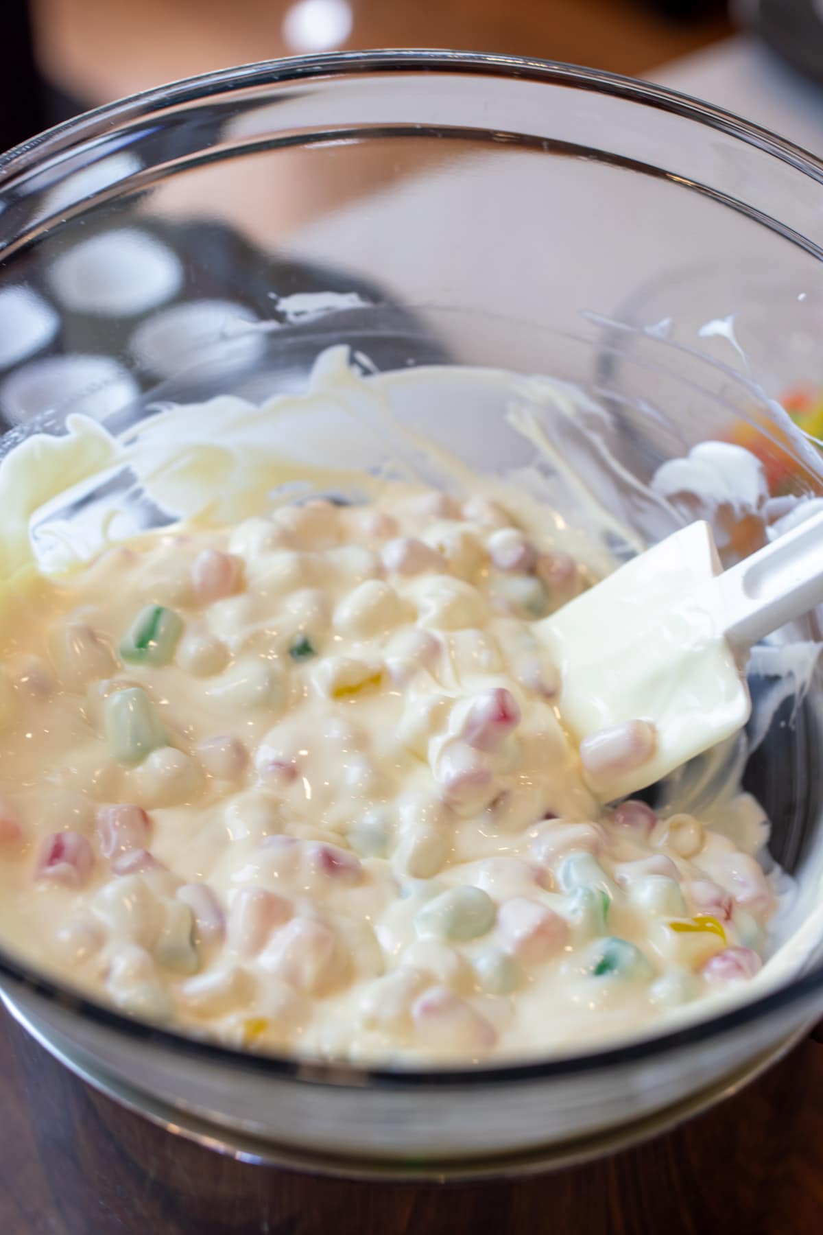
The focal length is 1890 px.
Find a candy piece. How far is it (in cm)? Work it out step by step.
Pixel: (457, 914)
Endpoints: (415, 923), (494, 908)
Size in the image = sqrt((494 - 415)**2 + (923 - 908)**2) = 80 px
Real size ~ 1.7 cm
Distance = focal length * real size / size in the image = 1890 * 1.7 / 80 = 40.2 cm
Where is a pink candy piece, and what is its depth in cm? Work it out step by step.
Pixel: (450, 1021)
Endpoints: (415, 1003), (494, 1043)
Size in the image = sqrt((494 - 415)**2 + (1043 - 1003)**2) = 89 px
Real size ~ 1.8 cm
Distance = focal length * real size / size in the image = 1890 * 1.8 / 89 = 38.2 cm
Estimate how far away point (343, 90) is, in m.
0.48
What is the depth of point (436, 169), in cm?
50.8
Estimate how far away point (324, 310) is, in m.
0.51
